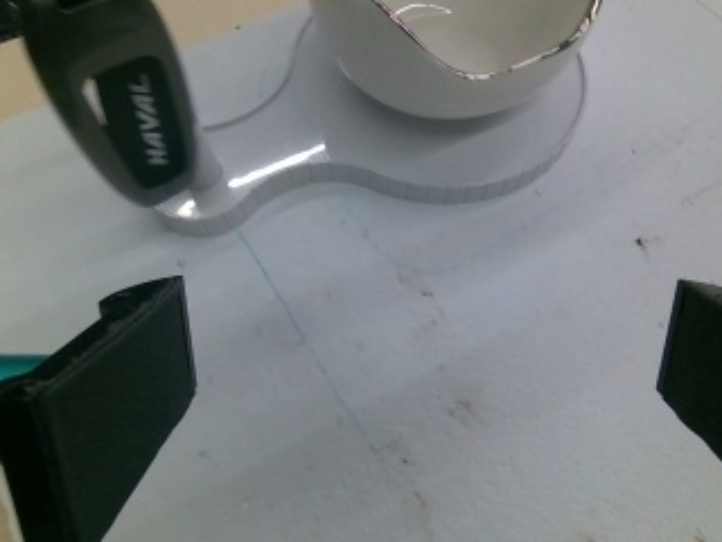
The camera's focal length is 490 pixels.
Prompt: Tell me the distance between the camera and the spot at (551, 479). Report lengths in centimetres. Digits only.
Response: 20.1

Prompt: Can you tell how far the key fob near (125, 102) is from the camera in centimetres? Digits only.
Response: 16.0

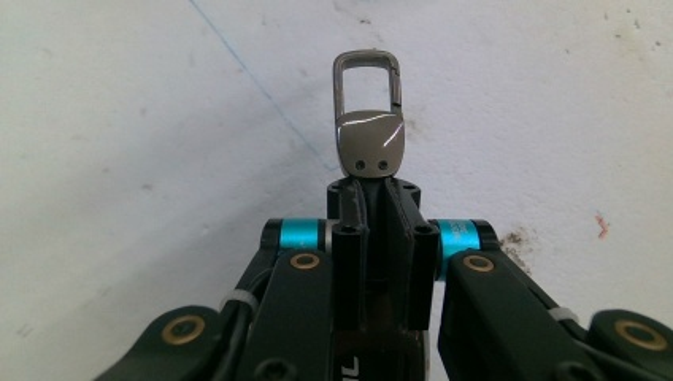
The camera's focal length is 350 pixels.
Prompt: Tell me the distance between the camera and the spot at (330, 138). Report lengths in centimetres. Digits only.
Response: 15.0

Prompt: Can you tell how far the metal clasp near (369, 119) is from the camera in centimetres? Digits only.
Response: 11.3

